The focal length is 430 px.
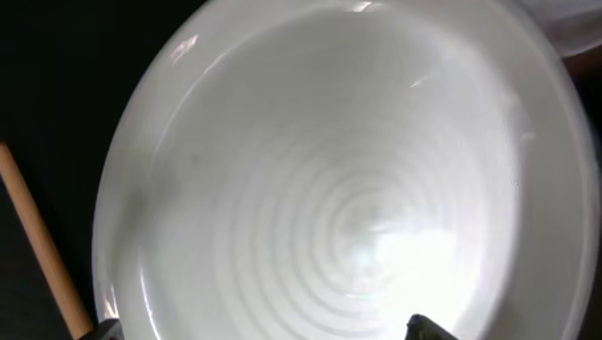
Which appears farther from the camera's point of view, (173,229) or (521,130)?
(521,130)

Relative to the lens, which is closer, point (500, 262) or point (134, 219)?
point (134, 219)

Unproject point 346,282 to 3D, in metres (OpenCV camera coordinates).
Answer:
(0.017, 0.042, 0.162)

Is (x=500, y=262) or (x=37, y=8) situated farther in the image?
(x=500, y=262)

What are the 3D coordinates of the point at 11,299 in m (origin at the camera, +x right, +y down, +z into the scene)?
(-0.085, 0.038, 0.118)

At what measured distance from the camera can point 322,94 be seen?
158 millimetres

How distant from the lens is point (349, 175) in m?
0.162

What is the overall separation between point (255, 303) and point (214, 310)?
15mm

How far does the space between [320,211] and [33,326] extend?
0.325ft

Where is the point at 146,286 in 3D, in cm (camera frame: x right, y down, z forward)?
(-4.9, 3.7, 13.2)

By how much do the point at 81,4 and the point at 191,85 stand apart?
40 mm

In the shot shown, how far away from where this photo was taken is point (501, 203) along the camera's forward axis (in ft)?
0.629

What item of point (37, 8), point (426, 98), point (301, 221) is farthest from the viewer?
point (426, 98)

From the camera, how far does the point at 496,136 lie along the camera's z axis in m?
0.188

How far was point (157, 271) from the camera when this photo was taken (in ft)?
0.439

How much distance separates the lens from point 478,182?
0.613 ft

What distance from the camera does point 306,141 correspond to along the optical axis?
0.509 ft

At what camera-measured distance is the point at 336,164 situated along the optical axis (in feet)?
0.525

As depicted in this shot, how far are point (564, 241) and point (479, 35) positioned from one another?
101 mm

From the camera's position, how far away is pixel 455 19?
0.171 m

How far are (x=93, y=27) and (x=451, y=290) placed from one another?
16.6cm

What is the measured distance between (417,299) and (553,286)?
0.236 feet

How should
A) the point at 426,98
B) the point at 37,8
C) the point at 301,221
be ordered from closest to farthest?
1. the point at 37,8
2. the point at 301,221
3. the point at 426,98
